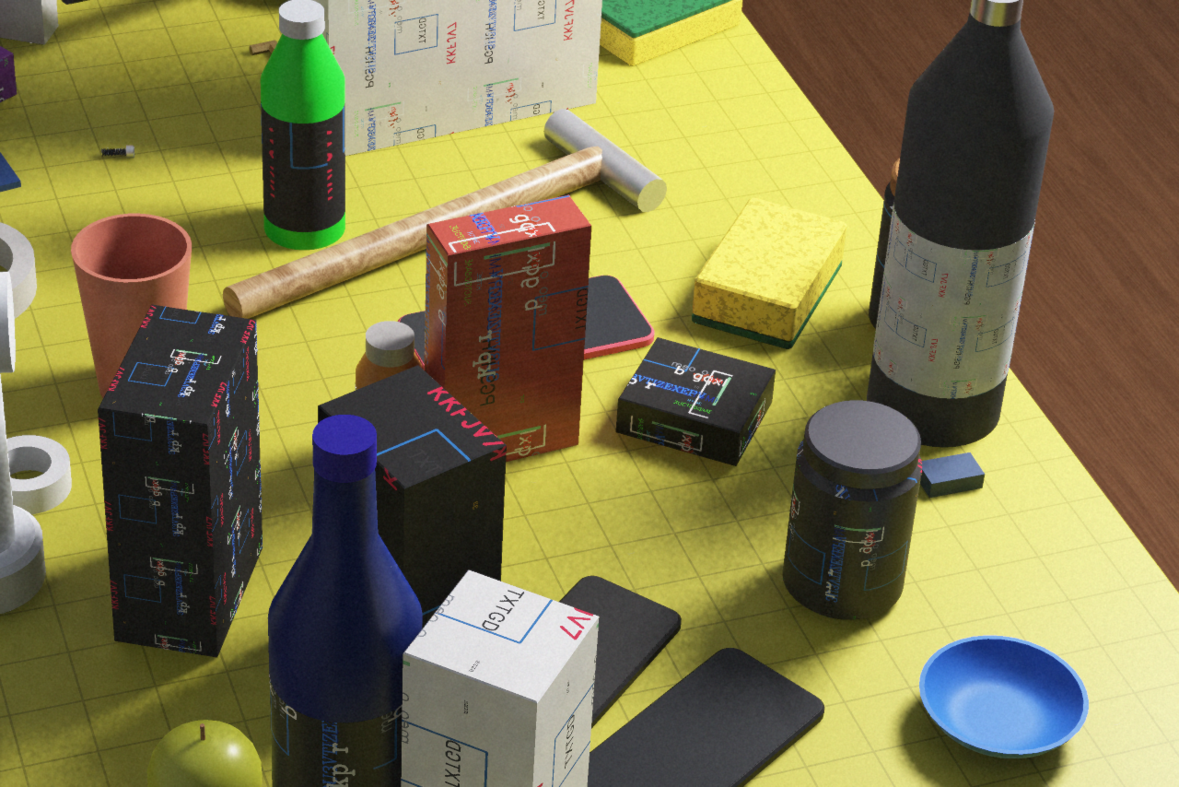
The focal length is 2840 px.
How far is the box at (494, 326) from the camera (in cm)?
177.5
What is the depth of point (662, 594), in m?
1.703
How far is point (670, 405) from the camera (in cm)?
180.1
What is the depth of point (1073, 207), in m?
3.223
